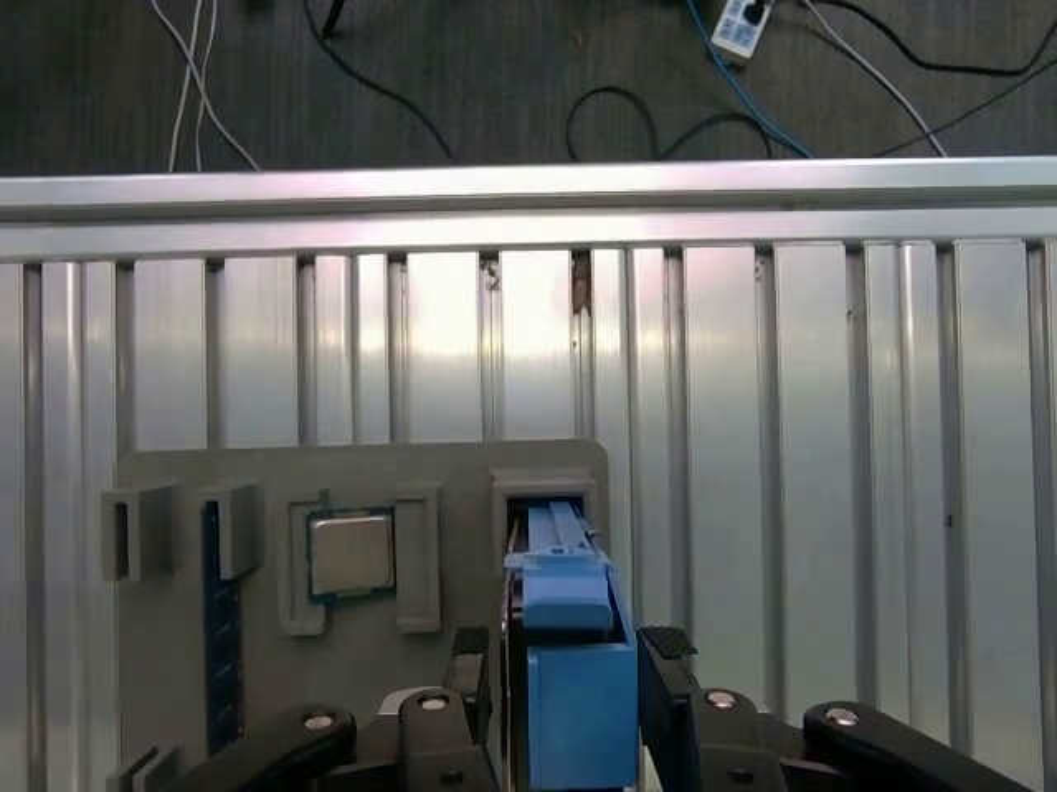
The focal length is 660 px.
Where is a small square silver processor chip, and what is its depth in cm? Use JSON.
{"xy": [350, 545], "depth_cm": 26.3}
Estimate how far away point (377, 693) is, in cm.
27.2
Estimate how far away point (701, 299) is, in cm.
28.4
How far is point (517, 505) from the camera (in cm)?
24.3
